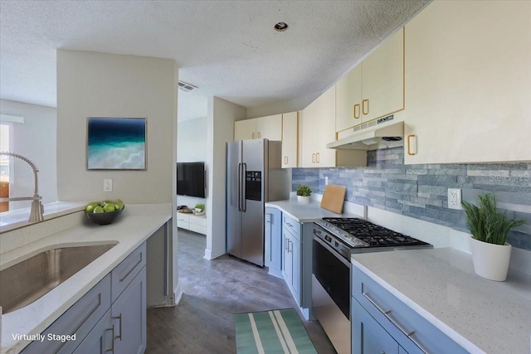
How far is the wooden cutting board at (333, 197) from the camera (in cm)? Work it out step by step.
Endpoints: (336, 184), (330, 211)
Real size ≈ 30.8 cm
Size in the image = √((336 - 330)² + (211 - 184)²) = 28 px
Focal length ≈ 220 px
Distance from the camera = focal length × real size / size in the image = 220 × 30.8 / 28 = 242.0 cm
